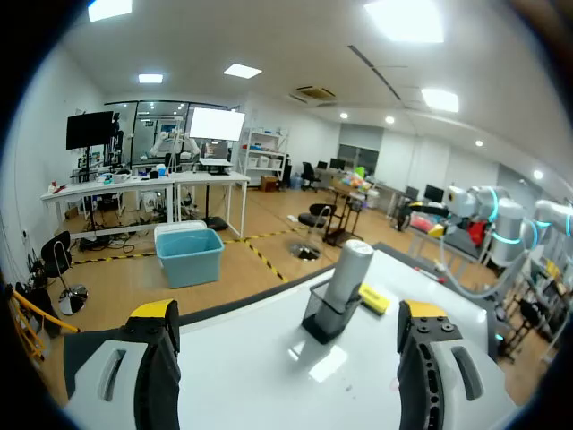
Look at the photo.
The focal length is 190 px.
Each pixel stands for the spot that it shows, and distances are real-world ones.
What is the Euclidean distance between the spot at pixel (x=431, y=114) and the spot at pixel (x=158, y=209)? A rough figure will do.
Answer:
about 5.0 m
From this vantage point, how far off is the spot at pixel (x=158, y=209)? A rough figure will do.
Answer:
about 2.3 m
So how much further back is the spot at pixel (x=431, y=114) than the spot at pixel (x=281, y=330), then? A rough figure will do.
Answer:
about 2.1 m
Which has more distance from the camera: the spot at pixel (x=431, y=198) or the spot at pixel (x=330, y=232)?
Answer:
the spot at pixel (x=431, y=198)
